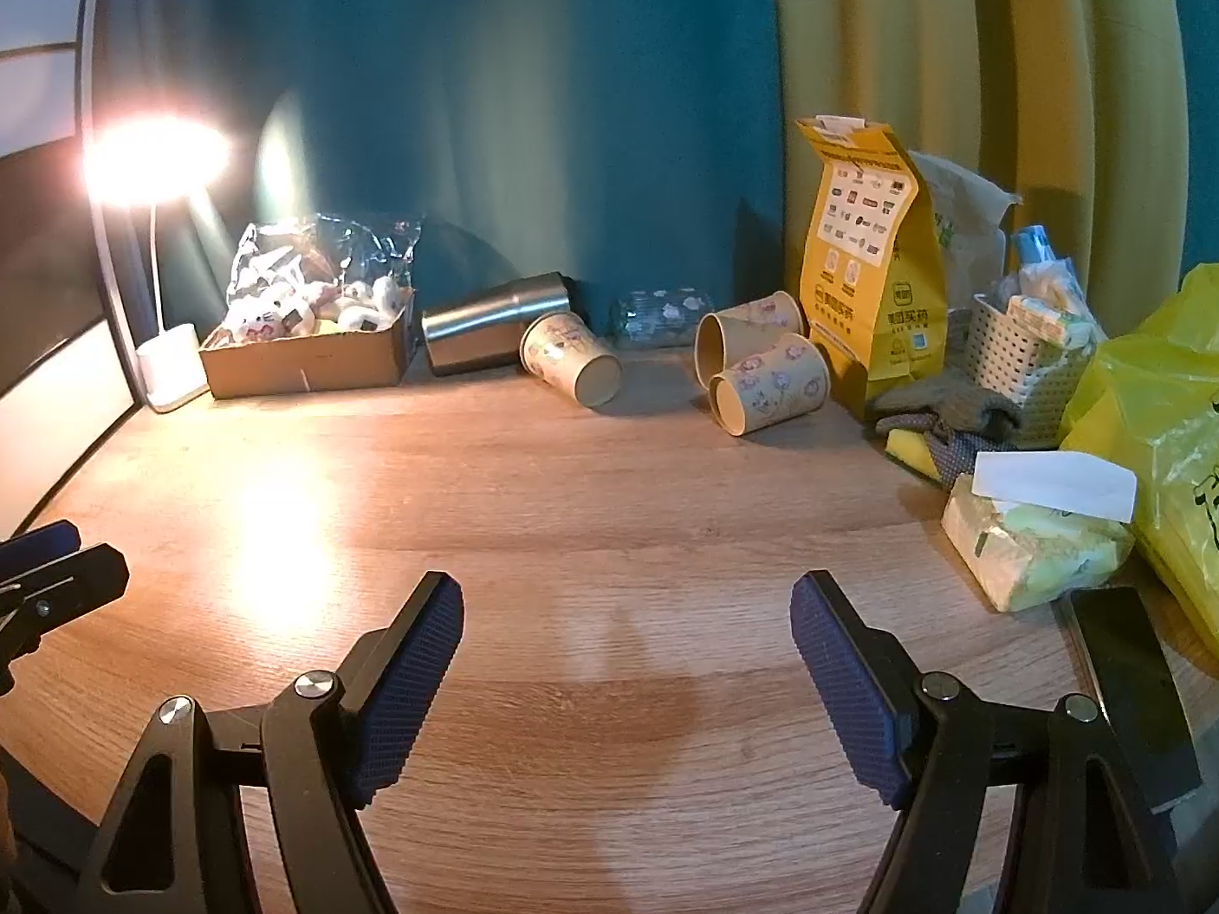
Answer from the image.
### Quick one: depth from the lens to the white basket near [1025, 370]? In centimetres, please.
Looks like 34.3 cm.

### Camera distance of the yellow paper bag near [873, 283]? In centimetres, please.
I'd say 38.9 cm.

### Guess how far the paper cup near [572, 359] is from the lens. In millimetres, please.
The paper cup near [572, 359] sits about 453 mm away.

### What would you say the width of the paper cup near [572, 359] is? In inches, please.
I'd put it at 2.3 in.

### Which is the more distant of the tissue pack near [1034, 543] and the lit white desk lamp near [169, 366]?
Probably the lit white desk lamp.

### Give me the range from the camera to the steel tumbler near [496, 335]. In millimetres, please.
The depth is 516 mm.

